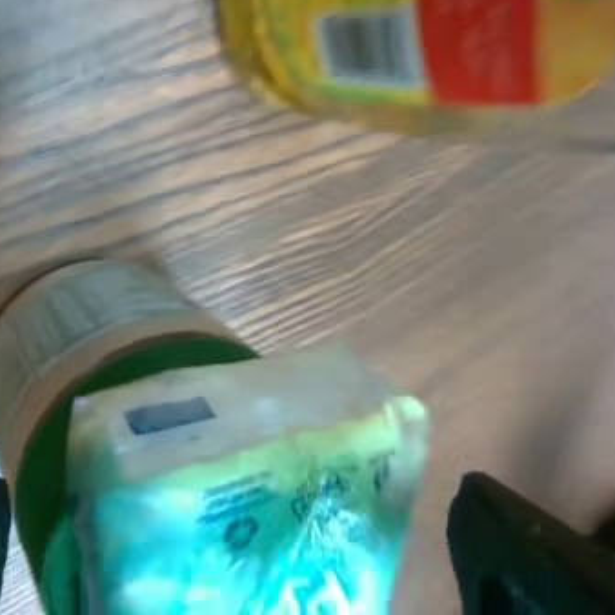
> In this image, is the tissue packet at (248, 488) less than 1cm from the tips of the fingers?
no
